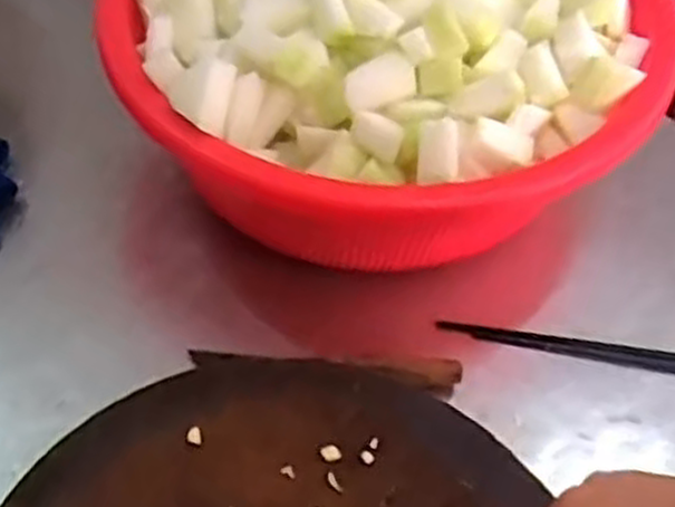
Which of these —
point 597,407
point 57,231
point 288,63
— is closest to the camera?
point 288,63

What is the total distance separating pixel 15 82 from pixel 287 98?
496 mm

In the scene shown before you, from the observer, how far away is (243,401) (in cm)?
57.9

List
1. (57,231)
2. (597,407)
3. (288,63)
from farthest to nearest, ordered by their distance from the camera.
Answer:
(57,231), (597,407), (288,63)

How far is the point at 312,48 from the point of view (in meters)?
0.620

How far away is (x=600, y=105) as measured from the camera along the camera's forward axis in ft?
2.129

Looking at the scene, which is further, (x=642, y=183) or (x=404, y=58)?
(x=642, y=183)

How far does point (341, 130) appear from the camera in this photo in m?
0.621

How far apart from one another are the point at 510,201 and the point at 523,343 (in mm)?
159

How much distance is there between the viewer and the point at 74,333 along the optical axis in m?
0.680

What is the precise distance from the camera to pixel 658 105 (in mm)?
650

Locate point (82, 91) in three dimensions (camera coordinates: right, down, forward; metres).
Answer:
(-0.278, -0.177, 0.950)

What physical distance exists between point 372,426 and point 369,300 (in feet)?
0.501

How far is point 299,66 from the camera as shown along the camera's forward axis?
0.612 metres

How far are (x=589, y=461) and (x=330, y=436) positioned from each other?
0.202 m

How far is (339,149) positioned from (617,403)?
285mm

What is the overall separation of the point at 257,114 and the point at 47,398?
263mm

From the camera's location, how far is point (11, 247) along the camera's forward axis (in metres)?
0.726

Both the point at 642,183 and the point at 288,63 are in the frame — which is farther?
the point at 642,183

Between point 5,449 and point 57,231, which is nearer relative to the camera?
point 5,449

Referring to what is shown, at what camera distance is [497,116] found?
0.625m

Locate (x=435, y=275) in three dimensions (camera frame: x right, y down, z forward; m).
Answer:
(0.080, 0.018, 0.730)

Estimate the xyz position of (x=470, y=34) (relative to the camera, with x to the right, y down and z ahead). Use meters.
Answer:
(0.095, -0.158, 0.659)
